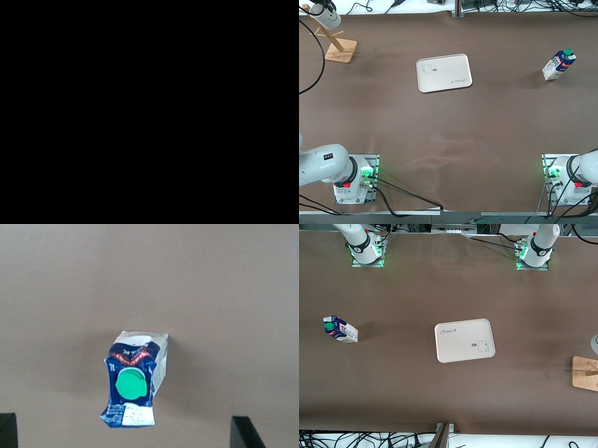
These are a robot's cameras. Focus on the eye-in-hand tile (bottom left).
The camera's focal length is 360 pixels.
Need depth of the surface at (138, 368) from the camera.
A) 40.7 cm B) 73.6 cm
A
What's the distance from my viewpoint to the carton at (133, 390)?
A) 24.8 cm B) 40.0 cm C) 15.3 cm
B
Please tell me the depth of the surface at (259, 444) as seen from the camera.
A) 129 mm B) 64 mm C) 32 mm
A
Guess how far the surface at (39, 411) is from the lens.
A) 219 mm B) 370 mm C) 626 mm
C
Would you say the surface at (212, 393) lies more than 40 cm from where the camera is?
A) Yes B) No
A
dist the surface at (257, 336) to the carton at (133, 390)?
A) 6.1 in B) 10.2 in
B
